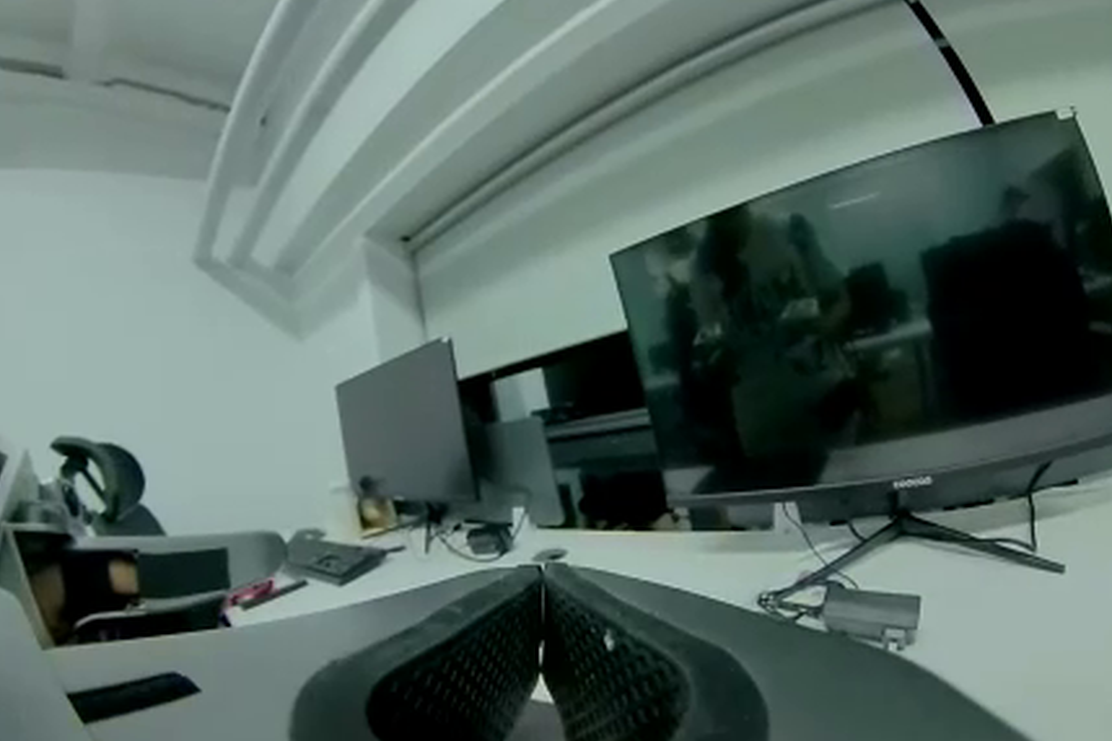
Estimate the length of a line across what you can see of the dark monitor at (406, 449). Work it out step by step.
True size ≈ 34.6 cm
Edge pixels: (391, 362), (415, 499)
Size in the image = √((415 − 391)² + (499 − 362)²) = 139 px
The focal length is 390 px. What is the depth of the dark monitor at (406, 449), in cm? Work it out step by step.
Distance = focal length × true size / size in the image = 390 × 34.6 / 139 = 97.1 cm
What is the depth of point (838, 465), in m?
0.37
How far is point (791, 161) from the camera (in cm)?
68.3
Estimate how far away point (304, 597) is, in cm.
62.9
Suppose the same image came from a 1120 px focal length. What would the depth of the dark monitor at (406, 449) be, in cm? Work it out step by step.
Distance = focal length × true size / size in the image = 1120 × 34.6 / 139 = 278.8 cm
